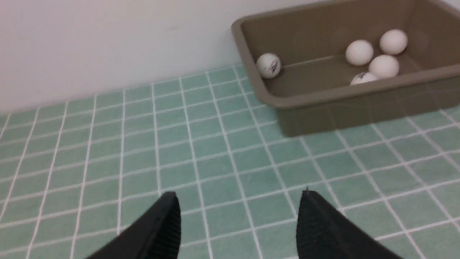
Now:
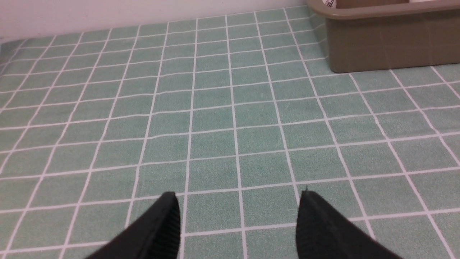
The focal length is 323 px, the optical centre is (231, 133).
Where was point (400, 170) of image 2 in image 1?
out of view
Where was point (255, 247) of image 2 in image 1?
hidden
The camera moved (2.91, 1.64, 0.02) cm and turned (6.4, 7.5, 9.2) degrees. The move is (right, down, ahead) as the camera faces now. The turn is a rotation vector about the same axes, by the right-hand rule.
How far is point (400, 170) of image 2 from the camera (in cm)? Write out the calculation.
In image 1: out of view, so can't triangulate
Depth by eye: about 27.9 cm
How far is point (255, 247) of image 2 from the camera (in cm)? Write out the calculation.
In image 1: hidden, so can't triangulate
Depth by eye: about 24.1 cm
